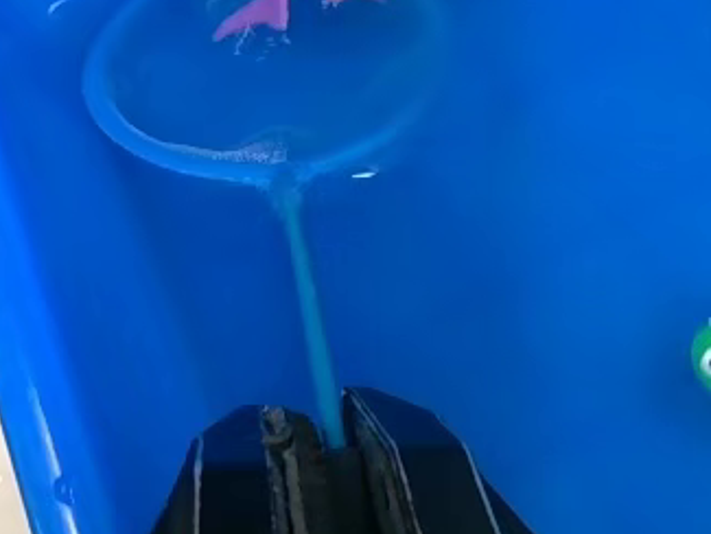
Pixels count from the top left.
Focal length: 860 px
the point at (38, 294) to the point at (141, 226) dist (cm): 5.0
the point at (556, 486) to the point at (127, 68) dist (cm): 11.3
the point at (176, 524) to the point at (197, 379) dist (cm): 7.6
